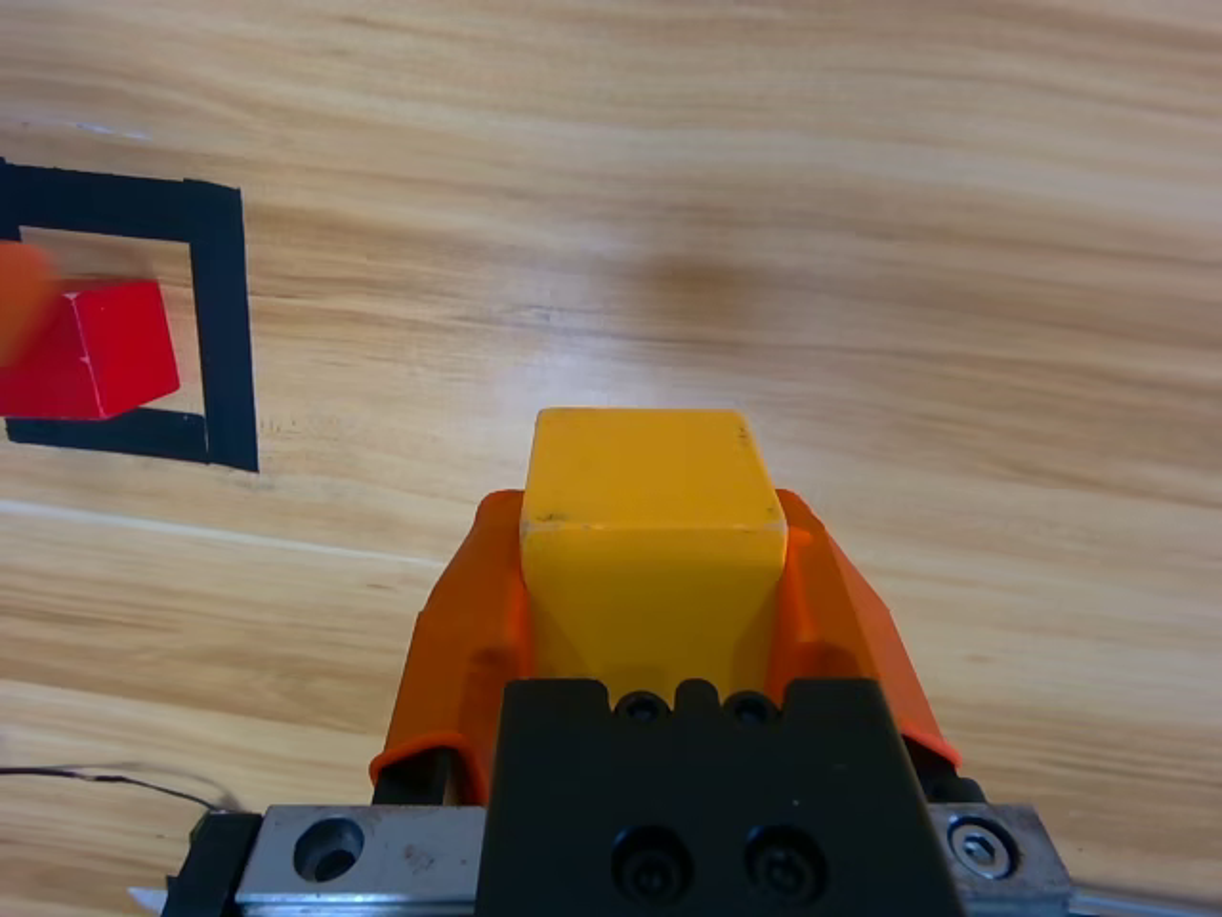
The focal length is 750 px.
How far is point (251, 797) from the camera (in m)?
0.347
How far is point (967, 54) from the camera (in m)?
0.214
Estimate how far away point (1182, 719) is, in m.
0.288
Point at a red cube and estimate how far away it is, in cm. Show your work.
Pixel: (100, 362)
Edges: (27, 350), (172, 350)
Apparent span = 172 - 27 = 145 px
Actual span ≈ 4.5 cm
Depth = focal length · actual span / apparent span = 750 · 4.5 / 145 = 23.3 cm
